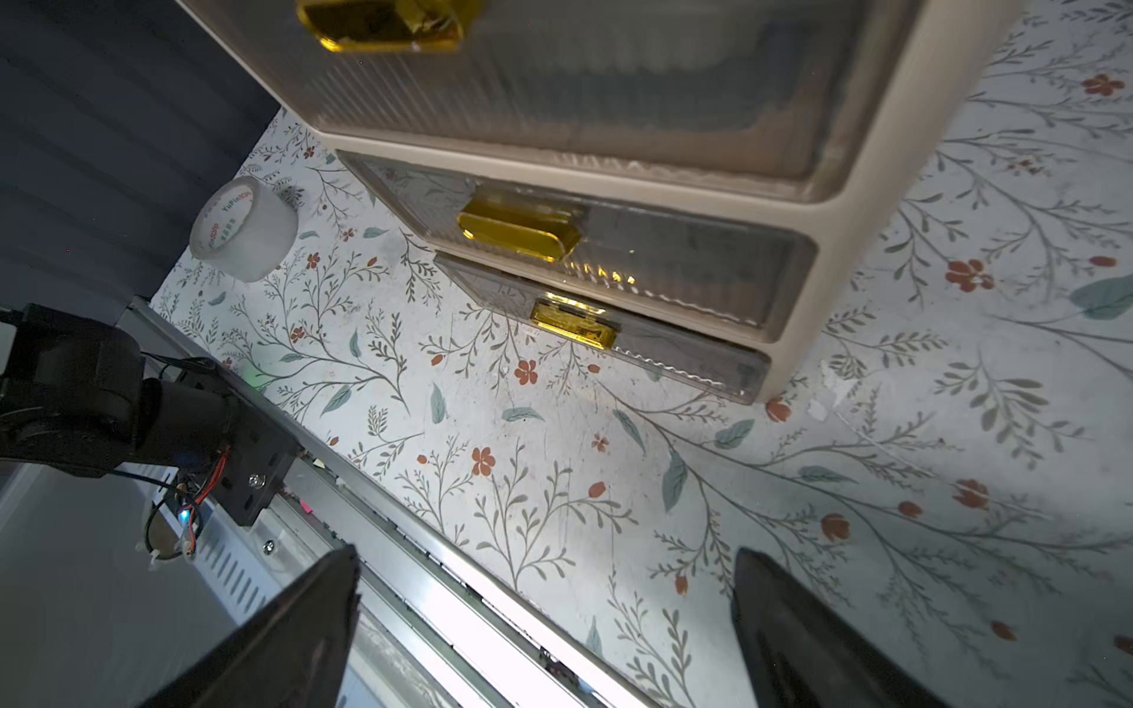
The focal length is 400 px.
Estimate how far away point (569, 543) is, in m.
0.235
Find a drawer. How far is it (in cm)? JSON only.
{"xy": [726, 370], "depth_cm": 19.6}
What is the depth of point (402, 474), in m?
0.291
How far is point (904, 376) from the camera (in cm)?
20.5
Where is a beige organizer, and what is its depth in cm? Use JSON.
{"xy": [670, 158], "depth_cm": 11.1}
